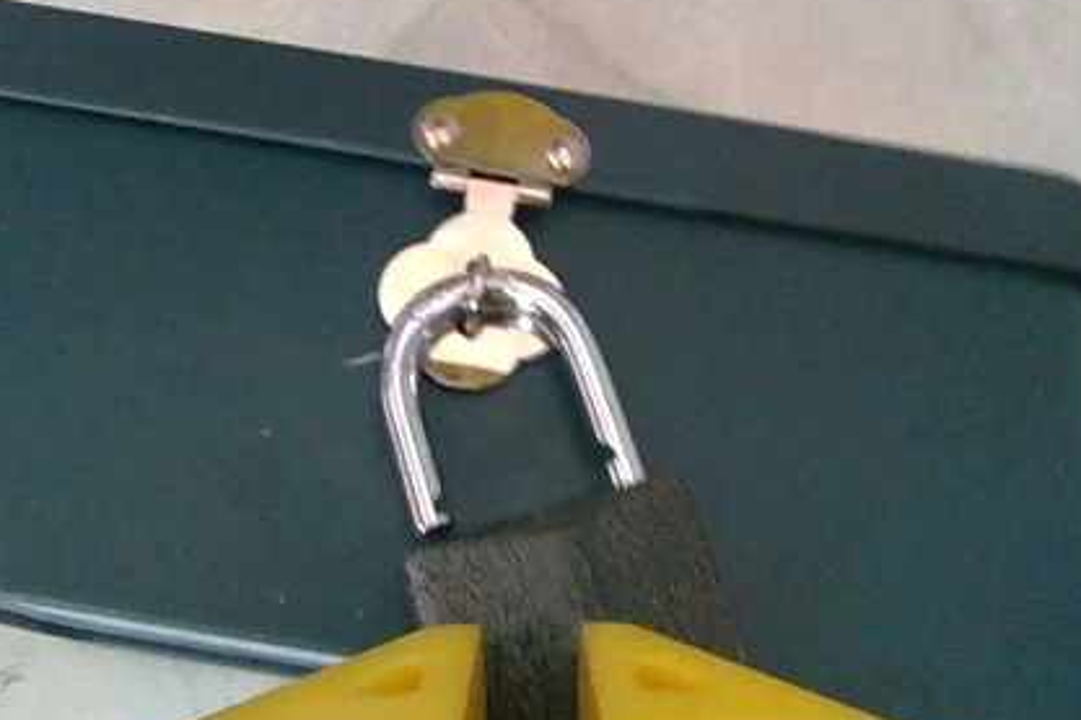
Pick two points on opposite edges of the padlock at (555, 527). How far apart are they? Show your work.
Physical size ≈ 3.1 cm
Opposite edges: (407, 575), (679, 488)
Size in pixels = √((679 − 407)² + (575 − 488)²) = 286 px
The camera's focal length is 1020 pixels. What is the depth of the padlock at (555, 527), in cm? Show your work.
Distance from the camera = focal length × physical size ÷ size in pixels = 1020 × 3.1 ÷ 286 = 11.1 cm
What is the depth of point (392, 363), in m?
0.12
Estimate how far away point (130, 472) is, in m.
0.11
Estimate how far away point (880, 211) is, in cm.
13.2
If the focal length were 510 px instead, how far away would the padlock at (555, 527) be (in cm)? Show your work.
Distance from the camera = focal length × physical size ÷ size in pixels = 510 × 3.1 ÷ 286 = 5.5 cm
